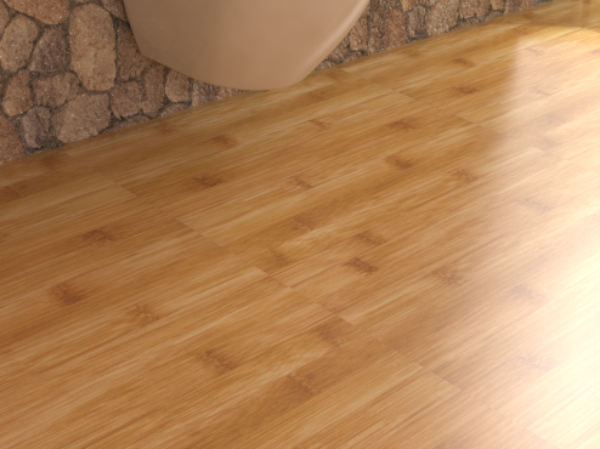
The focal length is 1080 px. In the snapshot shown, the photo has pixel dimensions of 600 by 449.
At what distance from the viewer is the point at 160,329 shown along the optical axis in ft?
5.73

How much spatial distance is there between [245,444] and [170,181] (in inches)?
33.1

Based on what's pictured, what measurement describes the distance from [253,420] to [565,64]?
1745 mm

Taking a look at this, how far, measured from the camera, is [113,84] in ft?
7.69

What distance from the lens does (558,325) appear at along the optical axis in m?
1.79

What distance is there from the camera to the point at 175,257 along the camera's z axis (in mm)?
1947

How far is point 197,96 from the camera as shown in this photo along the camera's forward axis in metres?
2.52

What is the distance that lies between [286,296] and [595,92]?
4.21ft

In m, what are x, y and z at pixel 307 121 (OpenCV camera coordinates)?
(0.02, -0.24, 2.52)

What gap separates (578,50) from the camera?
3.04 m

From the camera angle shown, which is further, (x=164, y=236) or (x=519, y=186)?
(x=519, y=186)

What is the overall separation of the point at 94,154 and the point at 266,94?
0.52 m

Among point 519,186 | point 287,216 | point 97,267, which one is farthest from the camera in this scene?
point 519,186

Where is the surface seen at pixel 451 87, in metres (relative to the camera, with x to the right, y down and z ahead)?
(0.38, -0.35, 2.74)

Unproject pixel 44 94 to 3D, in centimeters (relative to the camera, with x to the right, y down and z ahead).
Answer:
(-52, -27, 223)

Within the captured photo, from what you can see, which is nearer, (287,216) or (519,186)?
(287,216)

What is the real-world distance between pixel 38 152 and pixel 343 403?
101 centimetres

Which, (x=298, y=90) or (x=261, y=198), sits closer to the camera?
(x=261, y=198)

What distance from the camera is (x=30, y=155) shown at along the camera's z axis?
227 centimetres

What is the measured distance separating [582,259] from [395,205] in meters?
0.39

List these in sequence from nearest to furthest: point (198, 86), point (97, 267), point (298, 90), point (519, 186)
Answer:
point (97, 267) → point (519, 186) → point (198, 86) → point (298, 90)

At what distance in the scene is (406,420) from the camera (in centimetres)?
156

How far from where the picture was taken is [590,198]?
7.28 ft
